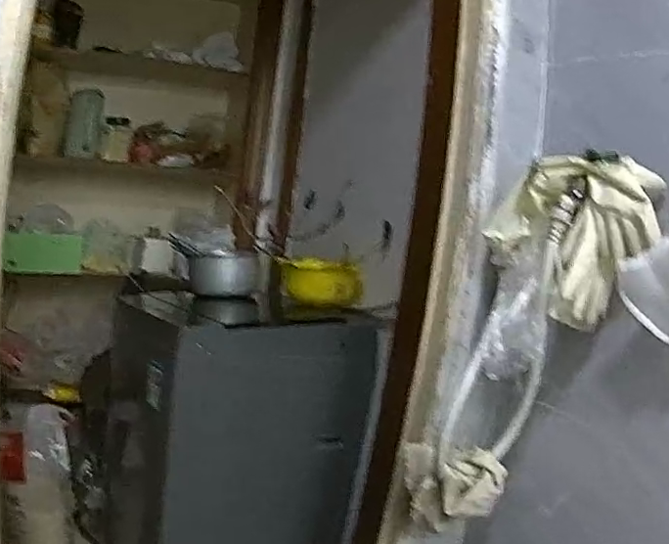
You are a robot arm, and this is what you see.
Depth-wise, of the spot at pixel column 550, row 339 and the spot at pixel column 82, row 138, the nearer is the spot at pixel column 550, row 339.
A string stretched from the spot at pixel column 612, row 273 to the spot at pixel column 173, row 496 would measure 92.4 cm.
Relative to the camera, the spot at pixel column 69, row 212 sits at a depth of 190.2 cm.
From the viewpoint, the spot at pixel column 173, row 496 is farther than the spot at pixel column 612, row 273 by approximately 32.6 cm.
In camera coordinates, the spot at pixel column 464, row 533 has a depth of 100.9 cm.
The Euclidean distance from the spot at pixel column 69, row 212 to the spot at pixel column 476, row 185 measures 144.3 cm.
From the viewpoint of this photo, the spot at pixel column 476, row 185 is 96.8 cm away.
